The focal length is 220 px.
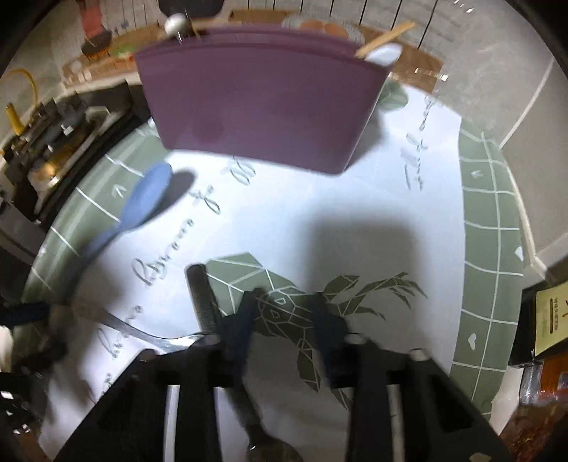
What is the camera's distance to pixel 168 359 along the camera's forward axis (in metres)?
0.070

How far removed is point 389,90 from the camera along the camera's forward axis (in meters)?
0.197

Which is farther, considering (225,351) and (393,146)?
(393,146)

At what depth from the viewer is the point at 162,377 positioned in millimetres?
63

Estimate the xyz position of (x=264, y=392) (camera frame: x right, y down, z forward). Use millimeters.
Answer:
(-11, 88, 105)

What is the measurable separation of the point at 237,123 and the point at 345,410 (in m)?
0.211

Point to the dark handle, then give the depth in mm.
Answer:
[202, 299], 126 mm

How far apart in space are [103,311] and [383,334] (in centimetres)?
19.7

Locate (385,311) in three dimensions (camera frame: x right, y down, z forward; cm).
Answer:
(7.0, 4.8, 13.3)

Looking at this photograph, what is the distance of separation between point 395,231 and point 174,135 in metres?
0.207

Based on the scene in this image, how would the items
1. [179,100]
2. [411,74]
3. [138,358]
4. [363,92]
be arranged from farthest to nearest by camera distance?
[411,74] > [179,100] > [363,92] > [138,358]

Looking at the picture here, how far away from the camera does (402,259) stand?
15.1 cm

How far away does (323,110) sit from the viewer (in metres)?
0.124

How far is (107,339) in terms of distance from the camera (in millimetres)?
104

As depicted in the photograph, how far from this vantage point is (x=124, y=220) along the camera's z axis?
0.464ft

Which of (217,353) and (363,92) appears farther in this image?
(363,92)

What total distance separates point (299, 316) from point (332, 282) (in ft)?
0.102

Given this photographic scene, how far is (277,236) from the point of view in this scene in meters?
0.150
